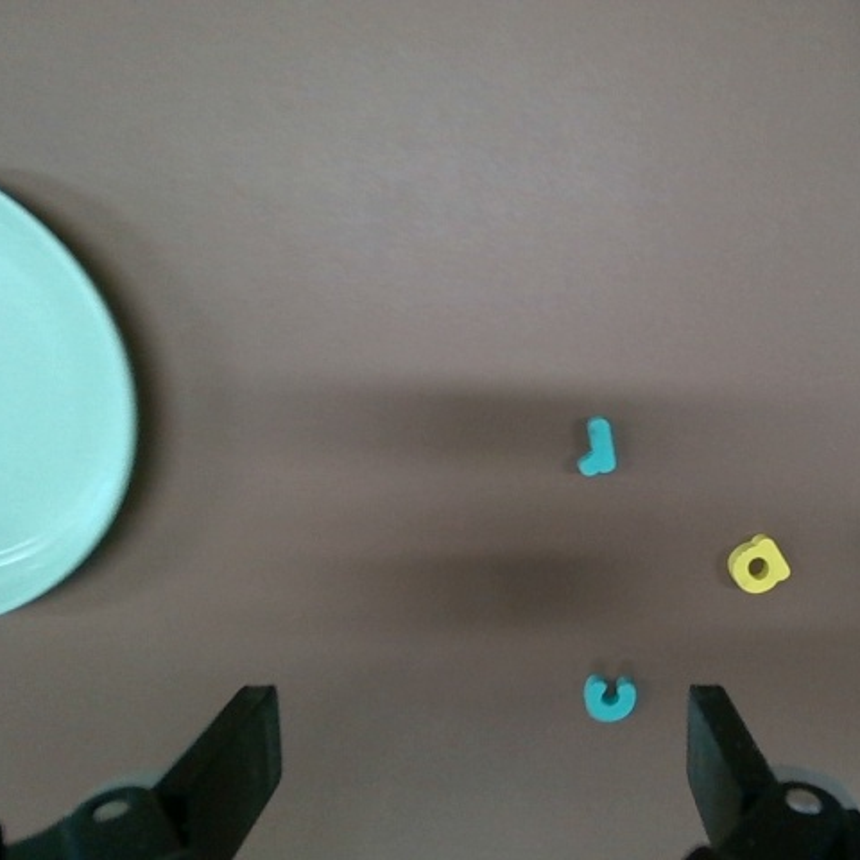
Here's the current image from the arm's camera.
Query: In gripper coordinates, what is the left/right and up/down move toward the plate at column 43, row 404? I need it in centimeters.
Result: 19.7 cm to the left, then 6.5 cm up
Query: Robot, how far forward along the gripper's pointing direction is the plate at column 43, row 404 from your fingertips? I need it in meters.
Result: 0.135 m
